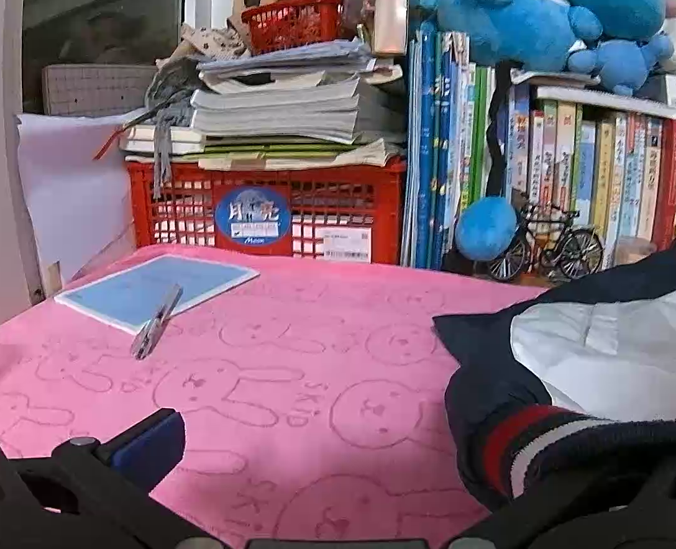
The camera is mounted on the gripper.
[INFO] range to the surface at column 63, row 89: 47 cm
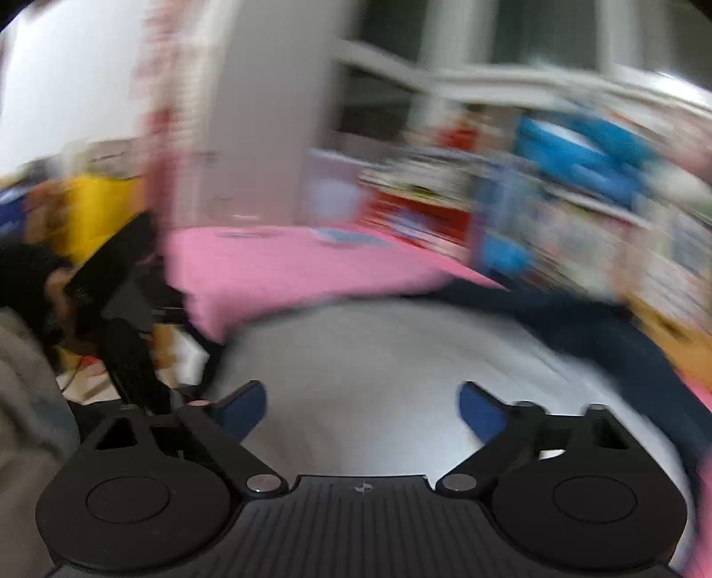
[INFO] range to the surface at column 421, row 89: 91 cm
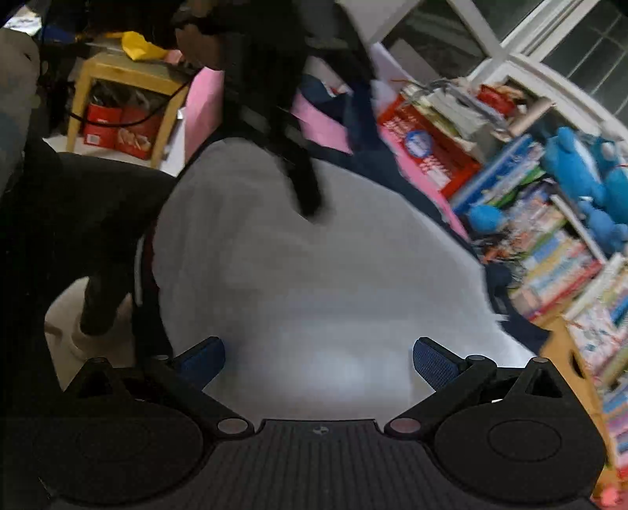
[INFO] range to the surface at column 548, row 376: 7 cm
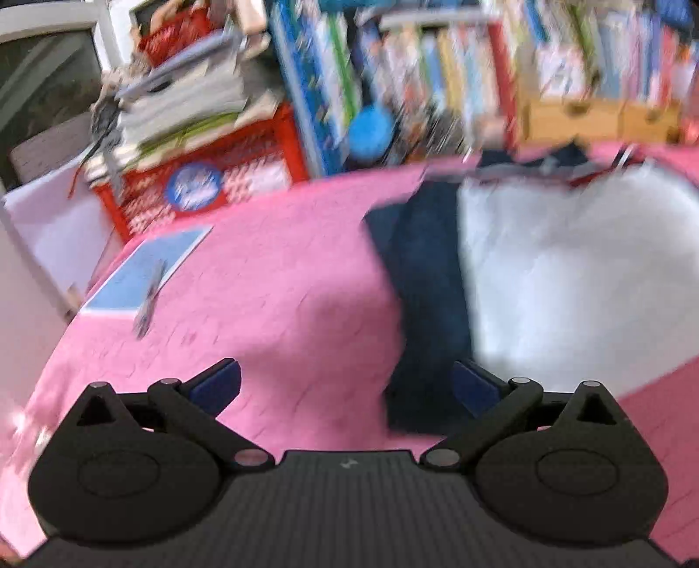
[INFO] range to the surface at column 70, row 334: 31 cm
